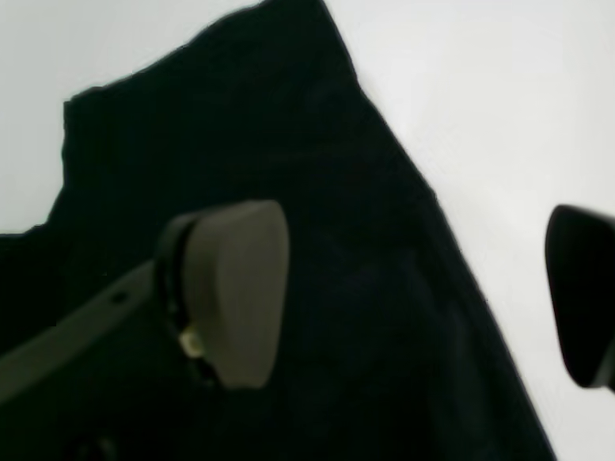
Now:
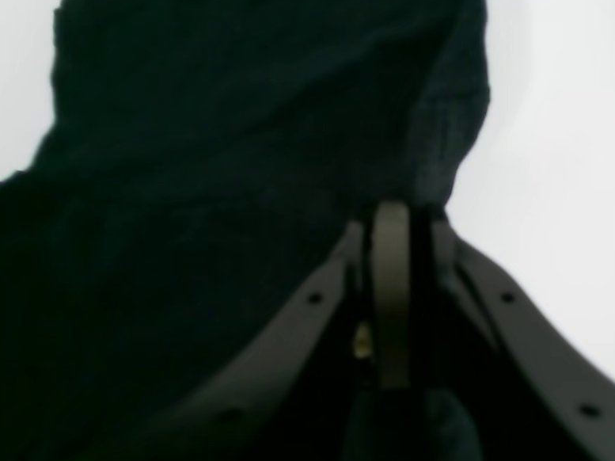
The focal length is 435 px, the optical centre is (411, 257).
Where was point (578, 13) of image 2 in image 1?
[476, 133]
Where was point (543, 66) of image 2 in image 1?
[453, 169]
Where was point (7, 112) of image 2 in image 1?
[28, 175]
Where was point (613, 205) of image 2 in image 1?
[496, 267]
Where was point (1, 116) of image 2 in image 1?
[23, 177]
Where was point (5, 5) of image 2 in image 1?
[23, 80]
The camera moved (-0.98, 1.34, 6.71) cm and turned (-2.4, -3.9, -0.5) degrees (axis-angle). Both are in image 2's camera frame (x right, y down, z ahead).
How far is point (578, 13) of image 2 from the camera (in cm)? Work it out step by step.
Same point in image 1: (476, 133)
Lens distortion: small
Without the rotation = (476, 133) rotated by (2.4, 3.9, 0.5) degrees = (509, 112)
Shift in y = 112 - 13 = 99 px
Pixels from centre = 112 - 257 = -145 px
Depth = (focal length * move down - pixels from centre * move ahead) / shift = (435 * 1.34 - (-145) * 6.71) / 99 = (582.9 - (-972.95)) / 99 = 1555.85 / 99 = 15.7 cm
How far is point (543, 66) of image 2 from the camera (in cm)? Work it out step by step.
Same point in image 1: (453, 169)
Lens distortion: small
Without the rotation = (453, 169) rotated by (2.4, 3.9, 0.5) degrees = (485, 149)
Shift in y = 149 - 66 = 83 px
Pixels from centre = 149 - 257 = -108 px
Depth = (focal length * move down - pixels from centre * move ahead) / shift = (435 * 1.34 - (-108) * 6.71) / 83 = (582.9 - (-724.68)) / 83 = 1307.58 / 83 = 15.8 cm
